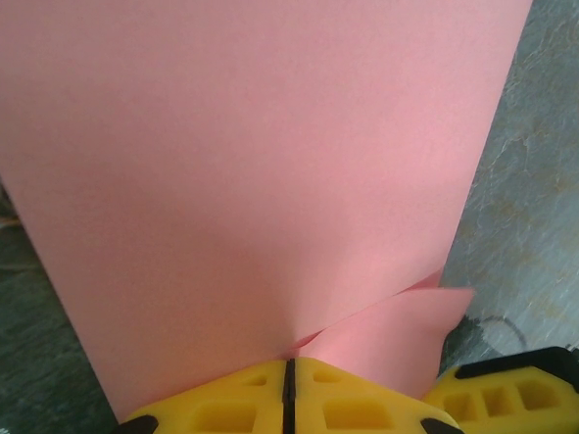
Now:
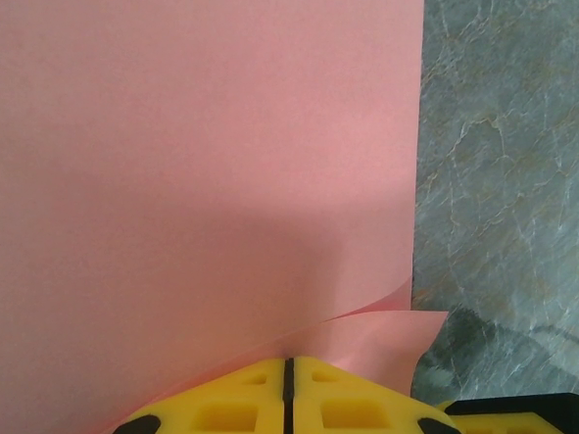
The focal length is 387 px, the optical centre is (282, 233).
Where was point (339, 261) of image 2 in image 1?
[399, 254]
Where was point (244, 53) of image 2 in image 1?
[378, 65]
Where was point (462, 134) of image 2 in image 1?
[503, 150]
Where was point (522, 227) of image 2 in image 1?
[520, 232]
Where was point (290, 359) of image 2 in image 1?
on the gripper
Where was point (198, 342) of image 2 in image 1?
[290, 320]
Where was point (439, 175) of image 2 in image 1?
[479, 184]
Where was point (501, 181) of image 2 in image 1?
[517, 192]
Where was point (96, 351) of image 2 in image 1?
[218, 326]
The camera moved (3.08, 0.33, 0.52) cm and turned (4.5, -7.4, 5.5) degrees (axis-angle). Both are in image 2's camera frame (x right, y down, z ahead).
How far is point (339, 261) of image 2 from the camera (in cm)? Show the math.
In image 1: (399, 254)
Lens distortion: small
Corrected for the turn = (399, 254) rotated by (-4.5, 7.4, -5.5) degrees = (460, 272)
Parallax in x = 460 - 339 = 121 px
Pixels from centre = 460 - 282 = 178 px
Depth = (focal length × move right - pixels from centre × move ahead) / parallax = (387 × 3.08 - 178 × 0.52) / 121 = (1191.96 - 92.56) / 121 = 1099.4 / 121 = 9.1 cm
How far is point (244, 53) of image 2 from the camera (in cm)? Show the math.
In image 1: (378, 65)
Lens distortion: small
Corrected for the turn = (378, 65) rotated by (-4.5, 7.4, -5.5) degrees = (413, 84)
Parallax in x = 413 - 244 = 169 px
Pixels from centre = 413 - 282 = 131 px
Depth = (focal length × move right - pixels from centre × move ahead) / parallax = (387 × 3.08 - 131 × 0.52) / 169 = (1191.96 - 68.12) / 169 = 1123.84 / 169 = 6.6 cm
